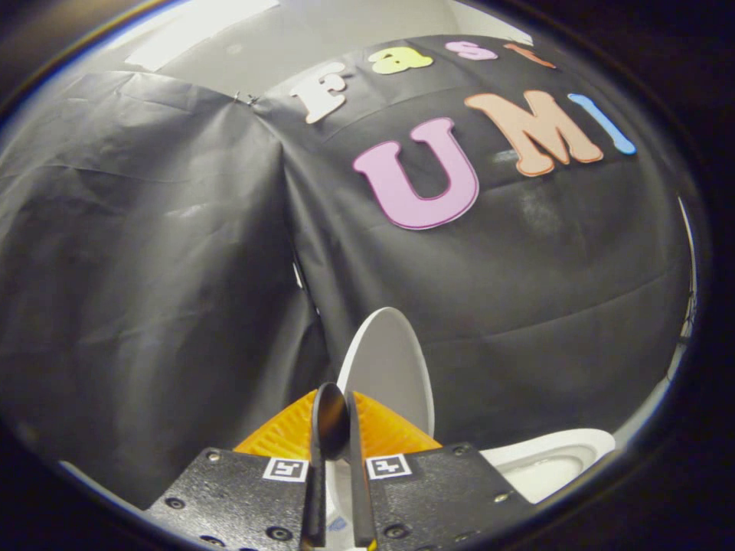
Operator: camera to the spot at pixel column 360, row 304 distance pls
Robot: 61.7 centimeters
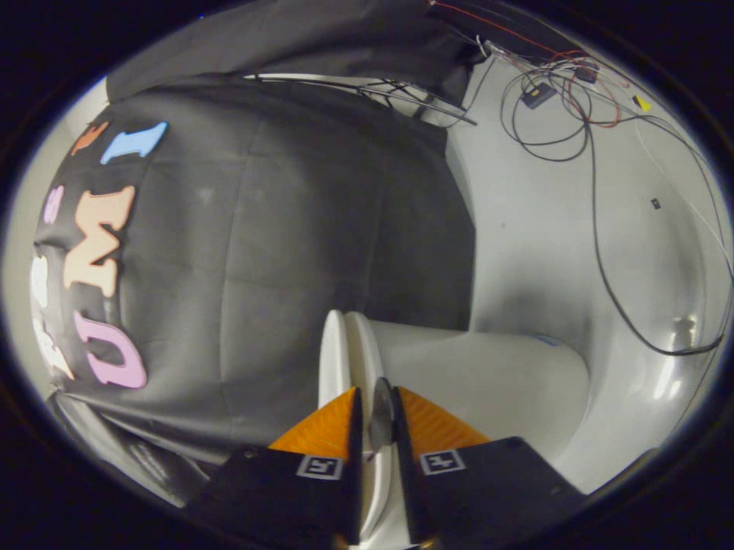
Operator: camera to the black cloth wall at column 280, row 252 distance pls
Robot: 53.5 centimeters
